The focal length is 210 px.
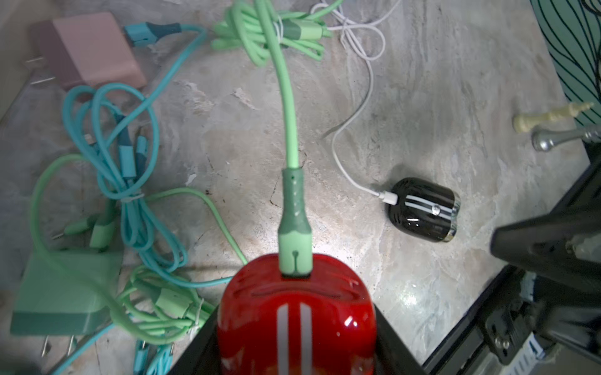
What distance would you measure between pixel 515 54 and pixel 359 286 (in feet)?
1.445

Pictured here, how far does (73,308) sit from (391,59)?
0.337 m

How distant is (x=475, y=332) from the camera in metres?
0.256

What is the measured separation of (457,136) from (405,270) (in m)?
0.172

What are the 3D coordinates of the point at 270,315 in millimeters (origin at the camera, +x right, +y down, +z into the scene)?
(-8, 35, 63)

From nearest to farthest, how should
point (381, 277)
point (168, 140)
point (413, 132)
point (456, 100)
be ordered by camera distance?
point (168, 140) < point (381, 277) < point (413, 132) < point (456, 100)

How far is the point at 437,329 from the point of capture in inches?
9.48

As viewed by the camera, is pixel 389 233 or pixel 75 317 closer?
pixel 75 317

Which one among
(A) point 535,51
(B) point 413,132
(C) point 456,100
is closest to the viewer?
(B) point 413,132

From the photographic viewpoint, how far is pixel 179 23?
166 millimetres

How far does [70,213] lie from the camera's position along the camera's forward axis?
0.488 ft

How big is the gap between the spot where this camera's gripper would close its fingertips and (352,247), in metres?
0.131

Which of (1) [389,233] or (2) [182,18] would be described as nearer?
(2) [182,18]

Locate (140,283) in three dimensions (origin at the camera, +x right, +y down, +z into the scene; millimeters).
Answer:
(-108, 60, 146)

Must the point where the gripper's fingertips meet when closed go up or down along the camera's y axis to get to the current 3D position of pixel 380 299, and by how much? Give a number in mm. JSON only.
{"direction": "down", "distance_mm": 56}

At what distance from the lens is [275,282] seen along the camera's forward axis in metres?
0.069

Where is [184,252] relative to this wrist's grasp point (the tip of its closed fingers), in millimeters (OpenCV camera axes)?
(-87, -6, 68)

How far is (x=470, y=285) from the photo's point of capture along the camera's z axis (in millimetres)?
259

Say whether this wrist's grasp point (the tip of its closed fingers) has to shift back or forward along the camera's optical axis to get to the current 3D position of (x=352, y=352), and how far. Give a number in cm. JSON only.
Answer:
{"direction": "back", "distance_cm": 3.0}

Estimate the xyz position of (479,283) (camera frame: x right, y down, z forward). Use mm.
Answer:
(230, 108, 264)

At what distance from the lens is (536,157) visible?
312 millimetres

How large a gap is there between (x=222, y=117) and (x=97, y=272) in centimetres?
13.3

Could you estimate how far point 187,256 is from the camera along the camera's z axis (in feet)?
0.550

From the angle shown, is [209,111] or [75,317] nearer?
[75,317]

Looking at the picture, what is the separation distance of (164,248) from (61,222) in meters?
0.068

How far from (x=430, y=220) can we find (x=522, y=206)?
21.0 cm

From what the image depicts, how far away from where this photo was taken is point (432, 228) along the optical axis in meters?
0.206
